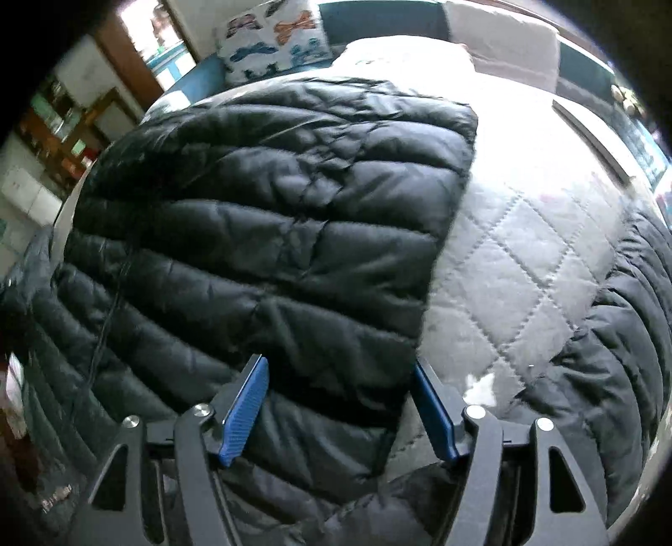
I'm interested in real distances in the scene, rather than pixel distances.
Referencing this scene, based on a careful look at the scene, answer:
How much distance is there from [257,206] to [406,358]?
0.388 feet

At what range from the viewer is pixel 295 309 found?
0.399ft

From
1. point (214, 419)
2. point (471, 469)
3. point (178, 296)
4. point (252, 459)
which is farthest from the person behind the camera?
point (178, 296)

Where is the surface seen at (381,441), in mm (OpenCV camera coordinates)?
(20, 69, 104)

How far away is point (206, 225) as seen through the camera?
0.14m

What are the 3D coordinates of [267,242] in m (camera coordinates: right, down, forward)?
(-0.037, -0.026, 0.135)

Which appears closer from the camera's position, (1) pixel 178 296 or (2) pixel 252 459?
(2) pixel 252 459

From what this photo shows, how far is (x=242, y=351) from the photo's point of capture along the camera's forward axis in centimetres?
12.2

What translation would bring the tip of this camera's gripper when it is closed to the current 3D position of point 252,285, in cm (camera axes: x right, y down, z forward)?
(-4.6, -4.0, 0.2)

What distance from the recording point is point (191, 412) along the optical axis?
0.220 feet

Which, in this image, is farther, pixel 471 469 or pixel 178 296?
pixel 178 296

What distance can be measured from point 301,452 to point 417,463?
0.196 ft

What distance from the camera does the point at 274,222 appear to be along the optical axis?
0.14m

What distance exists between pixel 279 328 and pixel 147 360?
93 millimetres

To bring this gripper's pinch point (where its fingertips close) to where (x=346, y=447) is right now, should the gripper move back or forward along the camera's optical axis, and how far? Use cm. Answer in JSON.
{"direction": "back", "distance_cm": 2.7}

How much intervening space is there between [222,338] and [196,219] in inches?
3.16

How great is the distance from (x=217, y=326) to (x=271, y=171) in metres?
0.10

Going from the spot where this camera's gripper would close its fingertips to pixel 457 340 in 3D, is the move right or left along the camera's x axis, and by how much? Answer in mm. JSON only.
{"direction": "right", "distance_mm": 63}

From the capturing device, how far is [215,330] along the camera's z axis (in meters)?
0.12

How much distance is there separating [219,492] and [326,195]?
139 mm

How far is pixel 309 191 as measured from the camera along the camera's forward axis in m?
0.14

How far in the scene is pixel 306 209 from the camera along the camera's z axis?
137 millimetres

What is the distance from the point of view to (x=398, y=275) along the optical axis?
0.370 feet

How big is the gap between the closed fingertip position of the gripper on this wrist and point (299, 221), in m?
0.08

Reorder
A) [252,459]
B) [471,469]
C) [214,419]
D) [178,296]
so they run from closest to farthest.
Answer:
[471,469] < [214,419] < [252,459] < [178,296]

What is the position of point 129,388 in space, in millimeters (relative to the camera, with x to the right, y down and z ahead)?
(-130, 61, 114)
